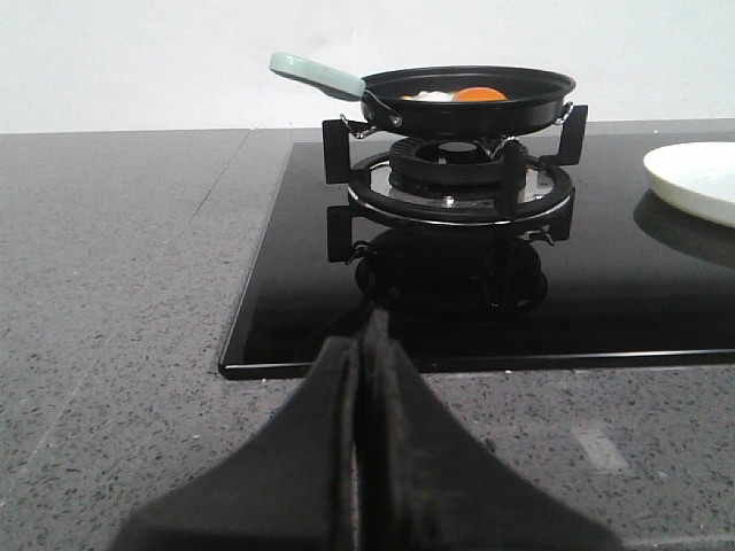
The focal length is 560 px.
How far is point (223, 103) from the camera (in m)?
0.700
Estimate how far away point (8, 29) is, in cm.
65.1
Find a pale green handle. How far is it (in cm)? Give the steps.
Position in the image: (316, 75)
Edge pixels: (269, 60), (363, 93)
Size in the image = √((363 − 269)² + (93 − 60)²) = 100 px
Physical size ≈ 6.4 cm
Distance = focal length × physical size / size in the image = 560 × 6.4 / 100 = 35.8 cm
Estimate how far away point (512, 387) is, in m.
0.240
